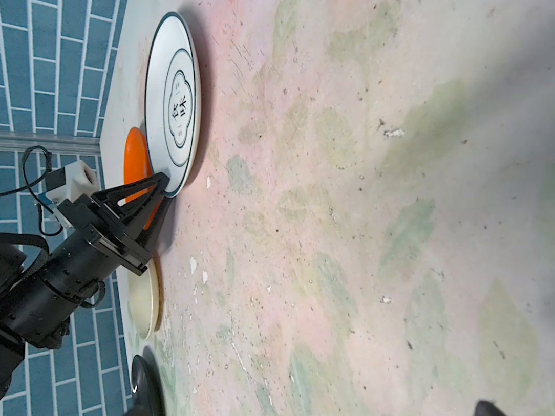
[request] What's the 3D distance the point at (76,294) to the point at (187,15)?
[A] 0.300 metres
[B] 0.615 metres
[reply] A
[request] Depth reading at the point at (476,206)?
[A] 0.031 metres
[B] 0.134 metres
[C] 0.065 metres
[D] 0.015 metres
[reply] B
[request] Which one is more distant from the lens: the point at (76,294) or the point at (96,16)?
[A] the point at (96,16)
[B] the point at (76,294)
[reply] A
